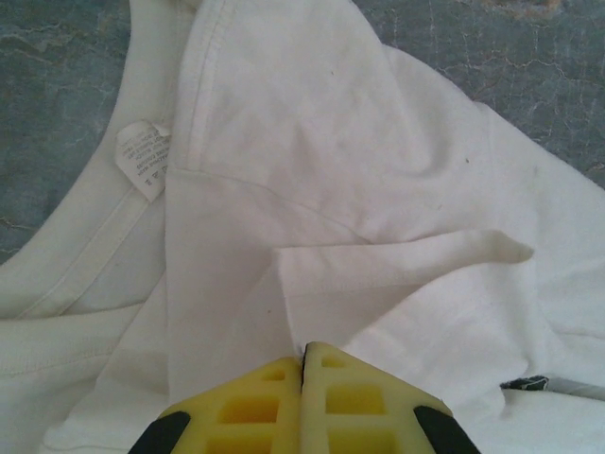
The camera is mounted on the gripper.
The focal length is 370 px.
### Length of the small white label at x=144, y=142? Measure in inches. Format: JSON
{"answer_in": 1.1}

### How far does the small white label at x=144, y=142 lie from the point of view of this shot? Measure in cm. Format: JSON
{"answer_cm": 15.5}

